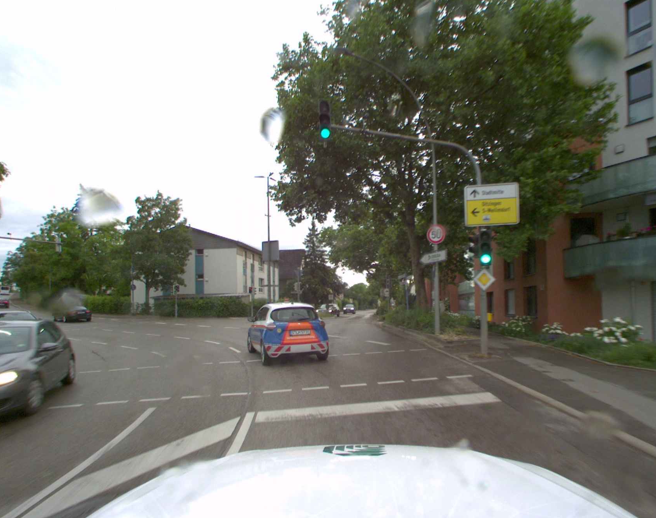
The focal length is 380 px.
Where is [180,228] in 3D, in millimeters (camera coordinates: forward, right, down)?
(41634, -15516, -3097)

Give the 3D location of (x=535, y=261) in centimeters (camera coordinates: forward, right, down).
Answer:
(1827, 1029, 12)

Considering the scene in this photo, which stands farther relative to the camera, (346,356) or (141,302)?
(141,302)

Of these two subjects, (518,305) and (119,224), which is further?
(119,224)

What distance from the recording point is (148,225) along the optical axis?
38.8 m

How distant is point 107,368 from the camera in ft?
33.2

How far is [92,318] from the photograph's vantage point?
32876mm

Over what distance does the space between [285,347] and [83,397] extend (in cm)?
391

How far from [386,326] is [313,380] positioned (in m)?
11.8

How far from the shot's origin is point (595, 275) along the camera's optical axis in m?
15.7

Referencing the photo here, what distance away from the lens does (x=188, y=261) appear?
147 ft

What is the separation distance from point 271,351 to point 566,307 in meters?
13.8

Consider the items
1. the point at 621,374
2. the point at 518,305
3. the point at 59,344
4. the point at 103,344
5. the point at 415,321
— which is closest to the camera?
the point at 621,374

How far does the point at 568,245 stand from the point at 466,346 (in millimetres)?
9070

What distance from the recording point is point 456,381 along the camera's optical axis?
6.41 metres

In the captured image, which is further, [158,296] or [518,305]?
[158,296]

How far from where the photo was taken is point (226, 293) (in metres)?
40.6

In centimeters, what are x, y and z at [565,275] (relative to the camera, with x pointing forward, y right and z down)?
(1608, 1046, 74)

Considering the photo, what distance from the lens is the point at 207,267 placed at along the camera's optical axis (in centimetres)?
4436

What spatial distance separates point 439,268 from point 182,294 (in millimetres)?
29822

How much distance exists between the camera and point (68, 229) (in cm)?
5899

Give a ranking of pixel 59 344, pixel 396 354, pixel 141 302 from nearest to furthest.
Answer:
pixel 59 344 < pixel 396 354 < pixel 141 302

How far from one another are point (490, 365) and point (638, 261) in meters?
9.86
